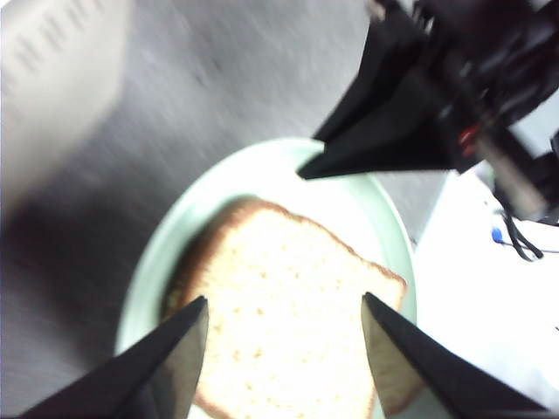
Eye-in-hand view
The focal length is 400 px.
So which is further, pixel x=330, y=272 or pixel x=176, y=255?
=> pixel x=330, y=272
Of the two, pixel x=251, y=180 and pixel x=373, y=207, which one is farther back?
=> pixel x=373, y=207
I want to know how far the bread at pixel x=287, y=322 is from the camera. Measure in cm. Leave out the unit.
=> 18.5
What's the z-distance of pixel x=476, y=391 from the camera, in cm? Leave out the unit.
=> 7.1
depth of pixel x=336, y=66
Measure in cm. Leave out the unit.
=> 41.7
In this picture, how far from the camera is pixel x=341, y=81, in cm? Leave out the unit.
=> 41.5
